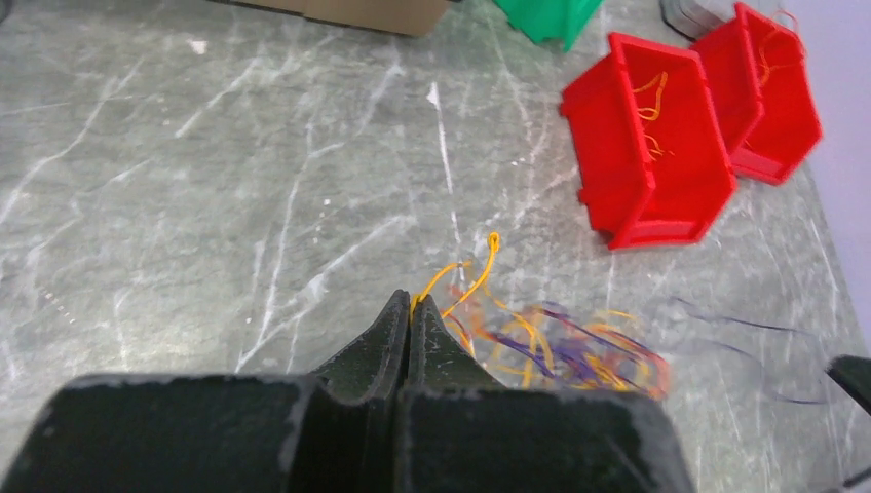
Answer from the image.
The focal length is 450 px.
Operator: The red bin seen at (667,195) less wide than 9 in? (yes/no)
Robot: yes
